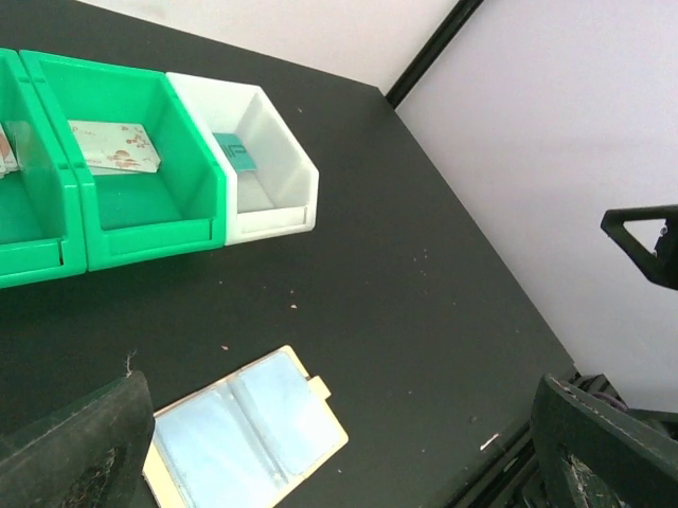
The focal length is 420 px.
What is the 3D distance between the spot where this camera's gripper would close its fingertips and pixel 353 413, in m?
0.326

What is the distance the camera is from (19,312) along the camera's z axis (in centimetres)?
29.2

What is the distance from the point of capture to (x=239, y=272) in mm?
421

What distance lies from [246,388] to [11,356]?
0.166 m

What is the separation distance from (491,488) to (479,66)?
0.770 m

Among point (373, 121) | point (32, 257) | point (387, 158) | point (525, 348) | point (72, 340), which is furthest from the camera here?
point (373, 121)

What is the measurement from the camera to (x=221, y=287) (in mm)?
399

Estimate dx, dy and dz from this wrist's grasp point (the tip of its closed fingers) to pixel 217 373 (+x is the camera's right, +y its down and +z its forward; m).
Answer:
(-0.103, 0.064, 0.252)

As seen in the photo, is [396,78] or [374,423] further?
[396,78]

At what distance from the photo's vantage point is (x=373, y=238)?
1.928 feet

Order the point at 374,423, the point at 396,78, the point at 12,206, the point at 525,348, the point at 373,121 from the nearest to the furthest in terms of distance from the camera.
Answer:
the point at 12,206 → the point at 374,423 → the point at 525,348 → the point at 373,121 → the point at 396,78

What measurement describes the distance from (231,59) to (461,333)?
1.794ft

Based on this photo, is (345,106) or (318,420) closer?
(318,420)

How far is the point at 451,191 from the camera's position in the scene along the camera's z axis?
838 mm

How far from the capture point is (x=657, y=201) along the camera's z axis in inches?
26.08

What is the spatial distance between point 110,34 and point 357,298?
0.461 m

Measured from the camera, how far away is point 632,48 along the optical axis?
0.667m

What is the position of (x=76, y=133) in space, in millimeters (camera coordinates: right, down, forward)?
(-245, -115, 382)

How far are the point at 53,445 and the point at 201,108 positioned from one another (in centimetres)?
46.3

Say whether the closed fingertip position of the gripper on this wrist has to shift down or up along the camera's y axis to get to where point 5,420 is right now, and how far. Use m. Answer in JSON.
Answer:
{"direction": "down", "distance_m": 0.068}

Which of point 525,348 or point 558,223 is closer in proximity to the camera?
point 525,348

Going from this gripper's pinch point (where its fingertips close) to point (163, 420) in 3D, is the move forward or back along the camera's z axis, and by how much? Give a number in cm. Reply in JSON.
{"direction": "forward", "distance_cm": 20.3}

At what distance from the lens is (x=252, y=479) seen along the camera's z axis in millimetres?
310

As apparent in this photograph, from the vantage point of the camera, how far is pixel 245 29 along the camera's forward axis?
26.93 inches

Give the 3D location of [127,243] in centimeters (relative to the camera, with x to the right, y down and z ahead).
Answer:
(-16.7, -1.1, 32.4)

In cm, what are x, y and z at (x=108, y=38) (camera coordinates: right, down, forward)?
(-29.2, -27.6, 51.7)

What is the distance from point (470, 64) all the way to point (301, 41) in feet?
1.181
